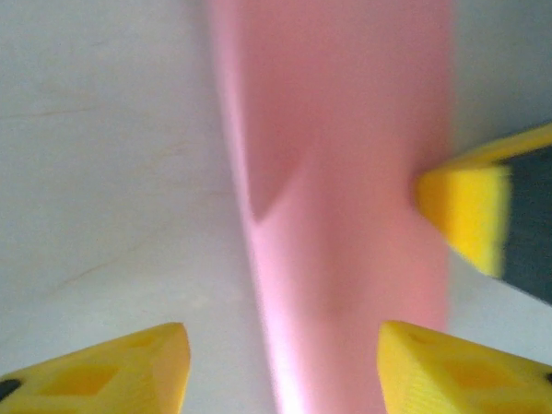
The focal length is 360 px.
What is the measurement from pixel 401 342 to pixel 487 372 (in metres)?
0.02

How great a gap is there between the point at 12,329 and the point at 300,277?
92 millimetres

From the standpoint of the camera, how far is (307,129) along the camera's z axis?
11.8 cm

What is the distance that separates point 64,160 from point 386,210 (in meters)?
0.11

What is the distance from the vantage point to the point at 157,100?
3.99 inches

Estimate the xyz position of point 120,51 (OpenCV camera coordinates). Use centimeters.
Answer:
(-4.1, -4.1, 9.5)

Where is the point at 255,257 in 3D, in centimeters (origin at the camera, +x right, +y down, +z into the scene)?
(-0.7, 1.7, 12.5)

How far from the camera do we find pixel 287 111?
114mm

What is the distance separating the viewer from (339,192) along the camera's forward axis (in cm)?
12.8

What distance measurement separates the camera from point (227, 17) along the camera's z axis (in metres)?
0.10

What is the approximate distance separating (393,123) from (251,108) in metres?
0.05

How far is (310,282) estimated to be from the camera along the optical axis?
13.4 cm

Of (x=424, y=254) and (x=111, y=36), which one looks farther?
(x=424, y=254)

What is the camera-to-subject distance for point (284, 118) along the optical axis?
114 millimetres

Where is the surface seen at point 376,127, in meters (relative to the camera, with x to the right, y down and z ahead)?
(0.035, -0.028, 0.126)

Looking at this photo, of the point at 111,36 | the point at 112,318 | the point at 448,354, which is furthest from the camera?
the point at 112,318

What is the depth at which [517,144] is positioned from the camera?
119 mm

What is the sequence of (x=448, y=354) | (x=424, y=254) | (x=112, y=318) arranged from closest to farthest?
(x=448, y=354) → (x=112, y=318) → (x=424, y=254)

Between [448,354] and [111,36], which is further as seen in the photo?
[111,36]

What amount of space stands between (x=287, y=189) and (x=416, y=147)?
0.05 m

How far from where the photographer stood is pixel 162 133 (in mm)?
104

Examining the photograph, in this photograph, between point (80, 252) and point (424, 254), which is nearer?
point (80, 252)

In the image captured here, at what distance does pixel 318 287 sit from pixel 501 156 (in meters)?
0.07
